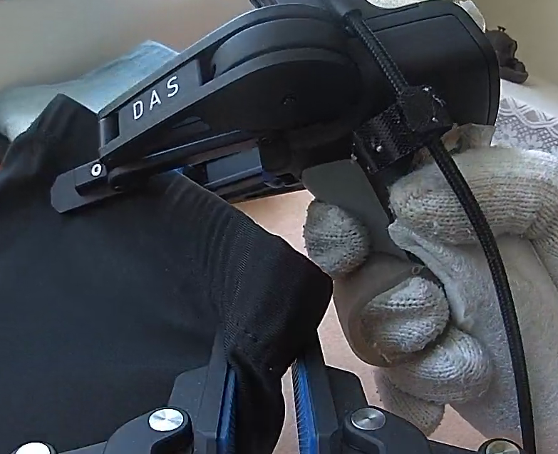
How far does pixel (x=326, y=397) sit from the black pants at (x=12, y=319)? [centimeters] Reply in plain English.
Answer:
From the black pants at (x=12, y=319) to pixel (x=326, y=397) it is 13.4cm.
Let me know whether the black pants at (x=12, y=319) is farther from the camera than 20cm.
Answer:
no
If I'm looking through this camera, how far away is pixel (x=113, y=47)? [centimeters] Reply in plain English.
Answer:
The z-distance from the camera to pixel (x=113, y=47) is 52.8cm.
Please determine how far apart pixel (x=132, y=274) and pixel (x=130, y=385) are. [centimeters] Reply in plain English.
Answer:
distance from pixel (x=132, y=274) to pixel (x=130, y=385) is roughly 4.1cm
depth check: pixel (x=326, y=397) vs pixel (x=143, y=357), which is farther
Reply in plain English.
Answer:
Depth comparison of pixel (x=326, y=397) and pixel (x=143, y=357): the farther is pixel (x=143, y=357).
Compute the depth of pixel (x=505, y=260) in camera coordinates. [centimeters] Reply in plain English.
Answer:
Pixel (x=505, y=260) appears at a camera distance of 11.9cm.
